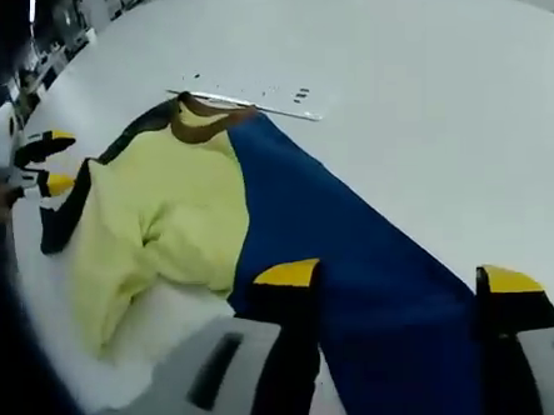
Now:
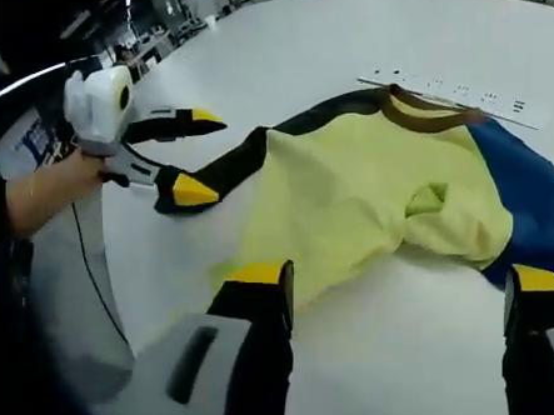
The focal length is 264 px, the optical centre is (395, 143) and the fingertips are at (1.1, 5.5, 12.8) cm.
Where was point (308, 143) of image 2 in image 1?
[105, 172]
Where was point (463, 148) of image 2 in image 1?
[224, 155]
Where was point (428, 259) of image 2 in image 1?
[185, 287]
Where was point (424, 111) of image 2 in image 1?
[204, 118]
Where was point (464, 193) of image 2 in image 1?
[186, 212]
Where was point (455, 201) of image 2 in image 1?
[173, 224]
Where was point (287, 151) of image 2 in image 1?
[94, 183]
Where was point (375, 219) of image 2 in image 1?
[125, 249]
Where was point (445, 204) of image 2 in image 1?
[165, 227]
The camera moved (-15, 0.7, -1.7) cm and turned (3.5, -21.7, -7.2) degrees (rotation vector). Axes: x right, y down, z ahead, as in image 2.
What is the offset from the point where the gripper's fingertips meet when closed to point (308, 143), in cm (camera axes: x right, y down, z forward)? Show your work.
Same point in image 1: (105, 172)
Lens distortion: too large to triangulate
Depth by eye ≈ 26.9 cm
Right of the camera ≈ -9.3 cm
Down from the camera ≈ -0.1 cm
From the fingertips = (right, down, depth) - fingertips = (-9.3, -0.1, 26.9) - (1.1, 5.5, 12.8) = (-10.4, -5.6, 14.1) cm
Is that point where the fingertips would close? no
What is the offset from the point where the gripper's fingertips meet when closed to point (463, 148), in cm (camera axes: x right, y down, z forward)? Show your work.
Same point in image 1: (224, 155)
Lens distortion: too large to triangulate
Depth by eye ≈ 28.2 cm
Right of the camera = (x - centre x) × depth / focal length = (463 - 395) × 28.2 / 264 = 7.3 cm
Down from the camera = (y - centre y) × depth / focal length = (148 - 143) × 28.2 / 264 = 0.5 cm
From the fingertips = (right, down, depth) - fingertips = (7.3, 0.5, 28.2) - (1.1, 5.5, 12.8) = (6.2, -5.0, 15.4) cm
Is that point where the fingertips would close? no
